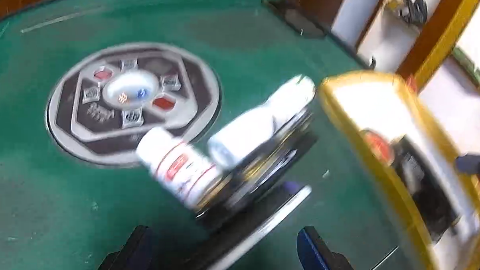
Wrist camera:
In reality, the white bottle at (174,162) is 3.4 cm wide.
